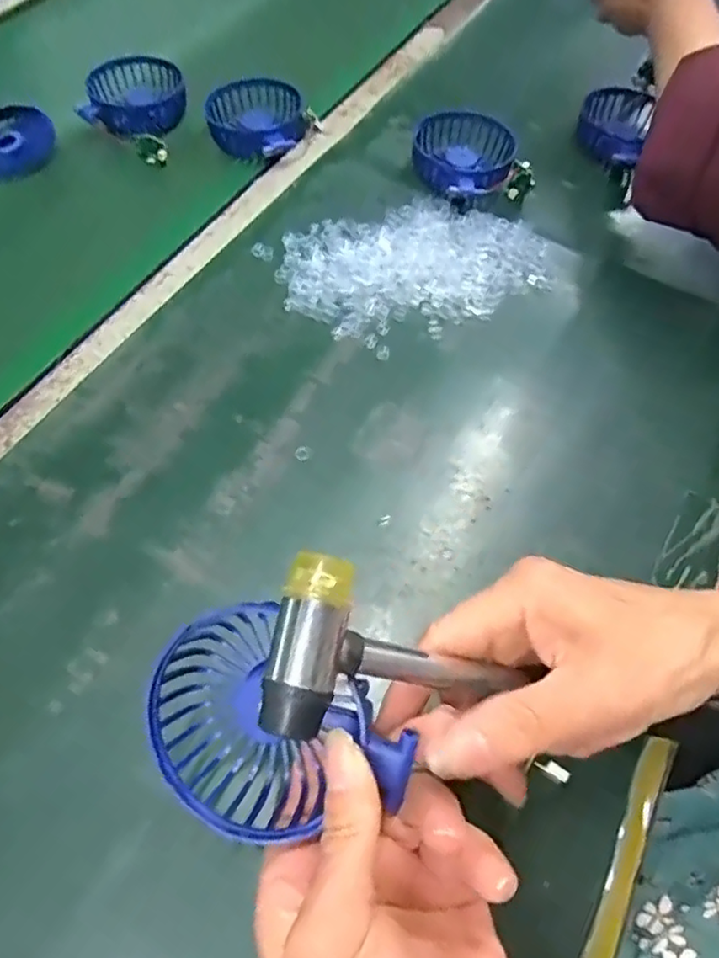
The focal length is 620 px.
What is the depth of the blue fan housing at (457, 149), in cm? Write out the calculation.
Endpoints: (411, 152), (516, 152)
Actual size ≈ 9.3 cm
Size in the image = 516 - 411 = 105 px
Distance from the camera = focal length * actual size / size in the image = 620 * 9.3 / 105 = 54.9 cm
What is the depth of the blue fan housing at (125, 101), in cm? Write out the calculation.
Endpoints: (76, 109), (185, 109)
Actual size ≈ 10.3 cm
Size in the image = 185 - 76 = 109 px
Distance from the camera = focal length * actual size / size in the image = 620 * 10.3 / 109 = 58.6 cm
